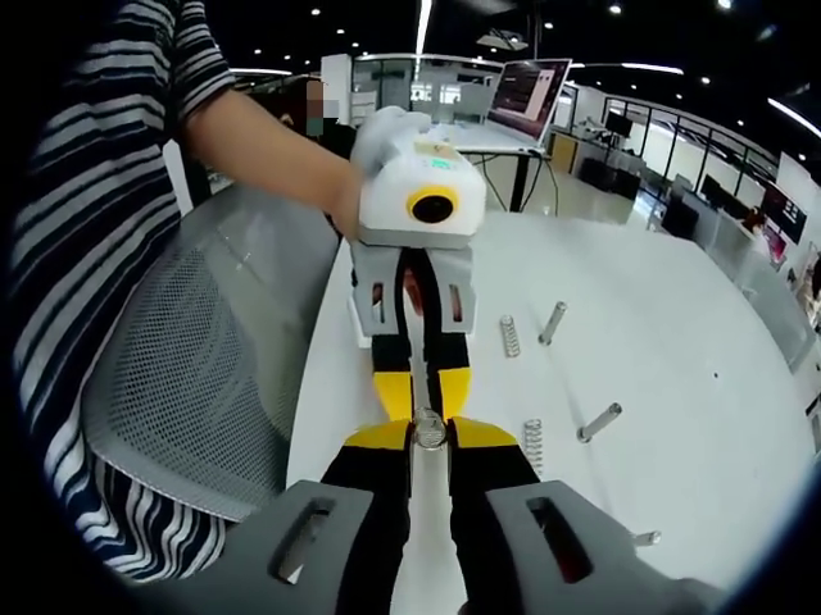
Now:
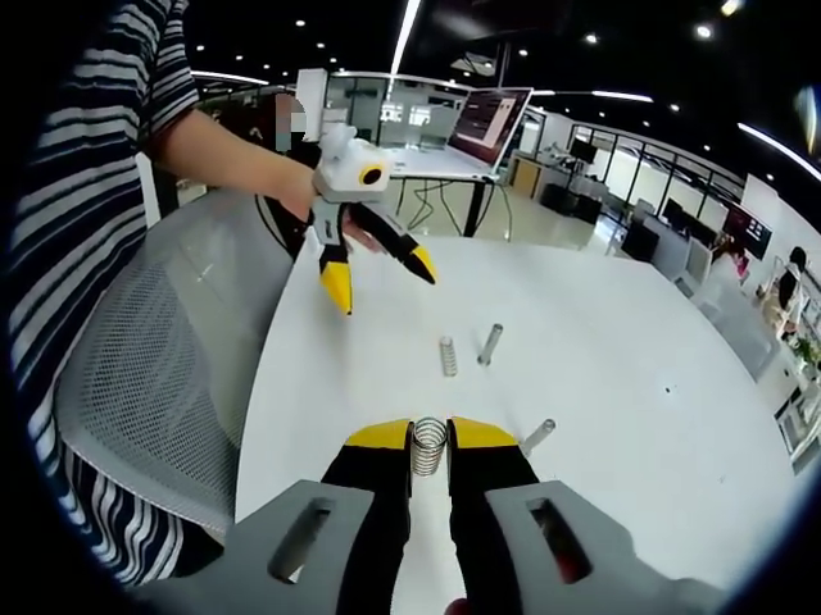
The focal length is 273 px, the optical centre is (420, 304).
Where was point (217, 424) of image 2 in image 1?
[264, 416]
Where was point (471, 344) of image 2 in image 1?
[531, 323]
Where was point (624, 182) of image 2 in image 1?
[660, 157]
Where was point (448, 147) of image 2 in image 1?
[488, 122]
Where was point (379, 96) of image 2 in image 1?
[407, 77]
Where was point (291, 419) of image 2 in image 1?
[346, 408]
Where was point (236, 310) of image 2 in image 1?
[282, 296]
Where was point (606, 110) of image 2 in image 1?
[637, 83]
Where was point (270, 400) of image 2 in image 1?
[322, 388]
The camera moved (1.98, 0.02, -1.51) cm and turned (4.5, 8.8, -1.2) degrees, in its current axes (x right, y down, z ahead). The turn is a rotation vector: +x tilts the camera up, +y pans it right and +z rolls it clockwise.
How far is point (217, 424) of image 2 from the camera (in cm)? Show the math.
In image 1: (264, 416)
Lens distortion: too large to triangulate
Estimated depth ≈ 19.7 cm
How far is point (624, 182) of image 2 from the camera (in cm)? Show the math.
In image 1: (660, 157)
Lens distortion: too large to triangulate
Estimated depth ≈ 399.7 cm
